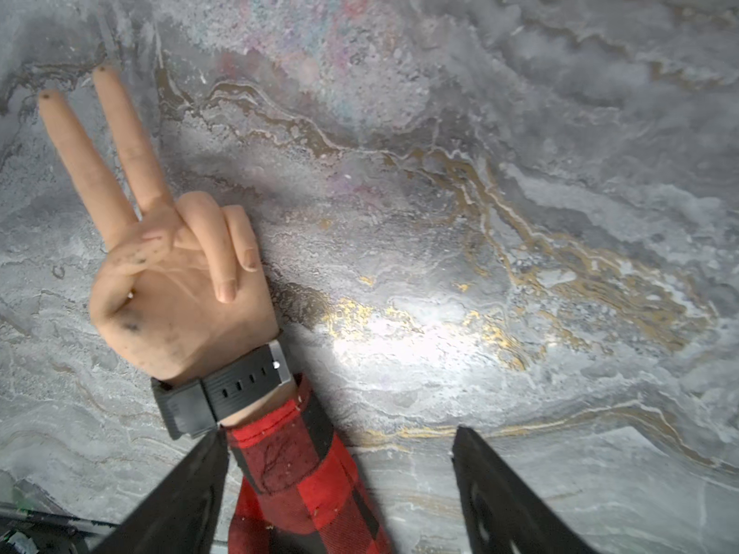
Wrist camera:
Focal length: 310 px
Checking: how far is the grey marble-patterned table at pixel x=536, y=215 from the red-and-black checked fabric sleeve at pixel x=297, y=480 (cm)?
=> 18.7 cm
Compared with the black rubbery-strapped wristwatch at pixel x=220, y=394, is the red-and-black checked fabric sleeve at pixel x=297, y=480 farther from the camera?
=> yes
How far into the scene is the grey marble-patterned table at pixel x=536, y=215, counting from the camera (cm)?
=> 16.0 cm
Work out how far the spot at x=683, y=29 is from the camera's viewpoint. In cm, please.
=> 13.5 cm
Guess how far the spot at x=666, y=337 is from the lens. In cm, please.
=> 16.3 cm
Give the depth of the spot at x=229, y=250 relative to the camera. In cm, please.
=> 15.8 cm
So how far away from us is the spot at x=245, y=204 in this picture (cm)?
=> 18.7 cm
